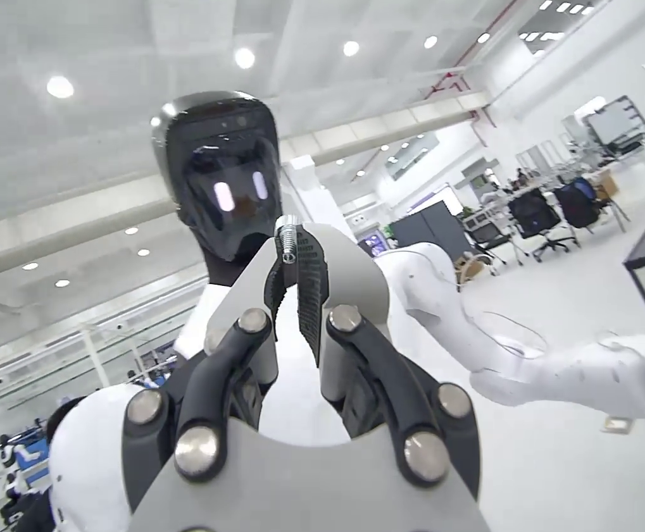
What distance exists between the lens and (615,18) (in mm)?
3869

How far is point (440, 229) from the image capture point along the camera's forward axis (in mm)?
4126

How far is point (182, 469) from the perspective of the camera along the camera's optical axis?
0.05 m

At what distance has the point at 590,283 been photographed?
267.7 centimetres

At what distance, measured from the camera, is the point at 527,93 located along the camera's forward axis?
216.44 inches

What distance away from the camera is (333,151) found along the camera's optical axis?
5942 mm

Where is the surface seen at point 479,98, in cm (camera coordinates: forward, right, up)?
(672.1, 358.0, 385.6)

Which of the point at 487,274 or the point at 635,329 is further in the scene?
the point at 487,274

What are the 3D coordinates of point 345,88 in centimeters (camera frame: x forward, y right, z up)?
(536.9, 36.5, 326.2)

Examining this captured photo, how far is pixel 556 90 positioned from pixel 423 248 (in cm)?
681.0

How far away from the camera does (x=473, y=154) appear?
647.4 centimetres

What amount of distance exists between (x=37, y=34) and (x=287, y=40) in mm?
2825

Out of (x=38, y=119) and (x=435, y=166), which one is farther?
(x=435, y=166)

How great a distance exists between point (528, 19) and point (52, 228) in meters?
8.97

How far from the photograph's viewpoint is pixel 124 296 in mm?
6157

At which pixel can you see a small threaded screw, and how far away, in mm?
(285, 238), 125 mm

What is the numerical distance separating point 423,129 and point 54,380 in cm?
902.8

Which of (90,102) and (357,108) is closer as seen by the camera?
(90,102)
